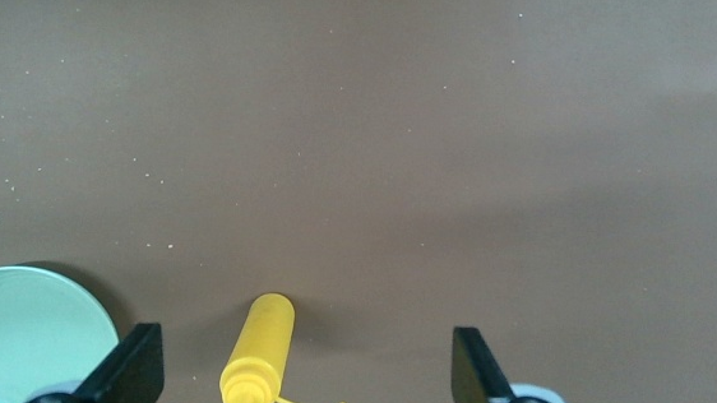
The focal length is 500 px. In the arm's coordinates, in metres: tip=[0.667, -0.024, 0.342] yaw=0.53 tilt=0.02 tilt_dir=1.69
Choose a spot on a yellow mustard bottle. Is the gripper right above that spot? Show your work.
Yellow mustard bottle: at (253, 375)
Going straight down, the gripper lands at: (328, 184)
Offset right in the picture: about -0.058 m
Offset up in the picture: about -0.126 m
Picture right, in the arm's axes = (cos(yaw), sin(yaw)) = (cos(0.53), sin(0.53)) = (0.863, 0.506)
Picture up, in the arm's axes = (-sin(yaw), cos(yaw)) = (-0.506, 0.863)
Move = offset right * picture right + offset up * picture up = -0.058 * (0.863, 0.506) + (-0.126) * (-0.506, 0.863) = (0.014, -0.138) m
New position = tip + move = (0.667, -0.024) + (0.014, -0.138) = (0.681, -0.162) m
Length of the move = sqrt(0.014^2 + (-0.138)^2) = 0.139 m
Lined up (within 0.02 m)? 0.139 >= 0.02, so no
